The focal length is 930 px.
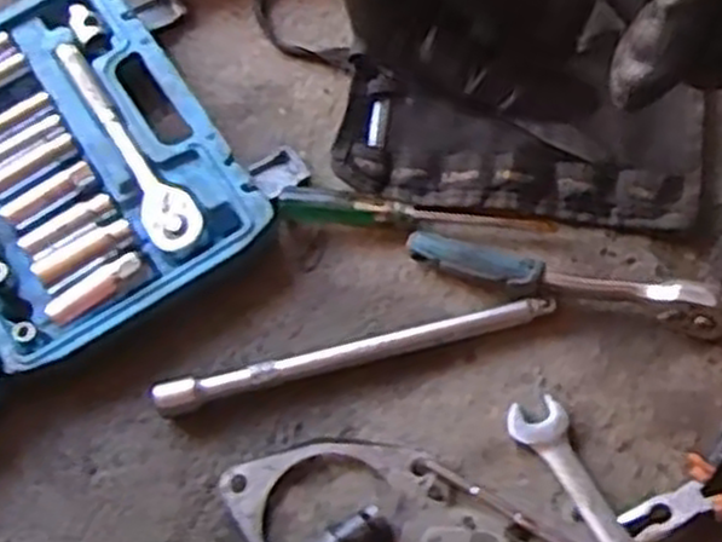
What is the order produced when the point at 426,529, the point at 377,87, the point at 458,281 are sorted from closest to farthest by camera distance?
the point at 426,529 < the point at 458,281 < the point at 377,87

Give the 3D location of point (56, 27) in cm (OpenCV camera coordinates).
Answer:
(-22.0, -17.6, 69.0)

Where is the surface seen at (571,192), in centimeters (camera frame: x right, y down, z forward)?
(13.8, -5.1, 60.4)

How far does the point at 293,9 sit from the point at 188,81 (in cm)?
10.1

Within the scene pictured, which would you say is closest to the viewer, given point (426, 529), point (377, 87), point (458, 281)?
point (426, 529)

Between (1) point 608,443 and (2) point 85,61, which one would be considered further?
(2) point 85,61

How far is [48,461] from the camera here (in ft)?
1.837

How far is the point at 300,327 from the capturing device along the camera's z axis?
595 mm

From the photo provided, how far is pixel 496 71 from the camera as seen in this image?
14.18 inches

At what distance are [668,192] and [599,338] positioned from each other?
10.7 centimetres

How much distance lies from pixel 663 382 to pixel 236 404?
0.261 metres

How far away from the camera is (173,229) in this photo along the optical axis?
1.955 feet

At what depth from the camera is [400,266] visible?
1.979 ft

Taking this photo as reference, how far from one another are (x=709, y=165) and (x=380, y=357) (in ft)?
0.829

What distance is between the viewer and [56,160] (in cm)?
64.1

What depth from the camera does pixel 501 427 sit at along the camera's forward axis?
55.0 cm

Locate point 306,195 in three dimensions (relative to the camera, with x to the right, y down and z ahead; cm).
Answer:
(-3.6, -5.0, 62.1)

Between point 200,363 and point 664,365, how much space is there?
288 millimetres

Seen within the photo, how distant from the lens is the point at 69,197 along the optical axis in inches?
24.61

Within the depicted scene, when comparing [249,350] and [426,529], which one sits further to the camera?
[249,350]

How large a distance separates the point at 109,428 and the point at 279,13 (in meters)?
0.336

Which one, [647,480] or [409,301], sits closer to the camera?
[647,480]

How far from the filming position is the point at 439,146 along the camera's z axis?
0.634 metres
